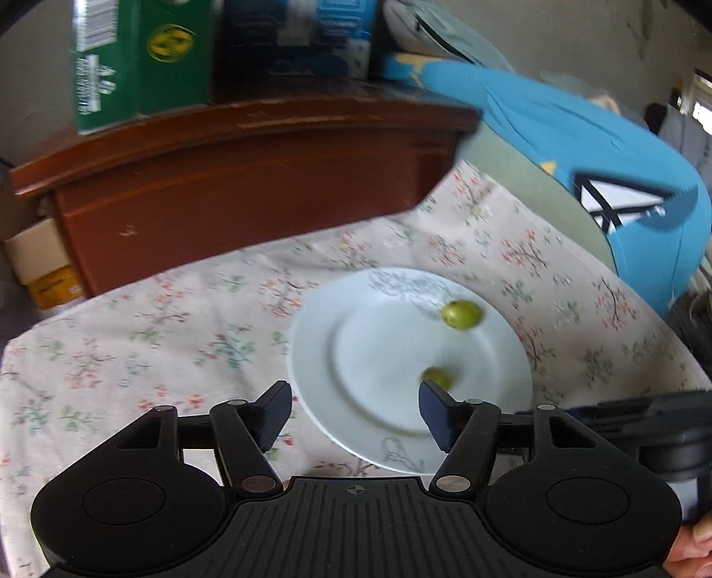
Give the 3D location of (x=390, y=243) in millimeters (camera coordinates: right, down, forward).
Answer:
(38, -74, 376)

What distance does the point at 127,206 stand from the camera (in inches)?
8.96

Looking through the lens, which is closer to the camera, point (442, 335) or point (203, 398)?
point (203, 398)

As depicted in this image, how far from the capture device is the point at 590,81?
81.5cm

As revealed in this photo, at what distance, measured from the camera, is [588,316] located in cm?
28.6

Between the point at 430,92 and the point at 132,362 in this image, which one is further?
the point at 430,92

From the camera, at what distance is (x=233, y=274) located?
0.307 metres

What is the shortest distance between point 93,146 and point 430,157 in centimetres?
35.6

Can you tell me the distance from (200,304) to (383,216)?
0.235m

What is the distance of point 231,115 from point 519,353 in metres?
0.316

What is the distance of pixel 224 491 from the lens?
2.26 inches

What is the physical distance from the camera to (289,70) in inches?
15.94

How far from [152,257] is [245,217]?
0.102 metres

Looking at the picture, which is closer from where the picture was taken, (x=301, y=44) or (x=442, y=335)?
(x=442, y=335)

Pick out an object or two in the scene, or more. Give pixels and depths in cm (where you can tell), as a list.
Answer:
- brown wooden cabinet (249, 187): 28.5 cm
- blue cushion (579, 147): 24.8 cm
- green box (134, 62)

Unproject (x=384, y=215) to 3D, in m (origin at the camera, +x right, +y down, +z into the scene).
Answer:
(0.033, -0.114, 0.401)

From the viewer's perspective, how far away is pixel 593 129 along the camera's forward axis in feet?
0.742

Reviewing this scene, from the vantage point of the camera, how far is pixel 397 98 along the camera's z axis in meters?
0.286
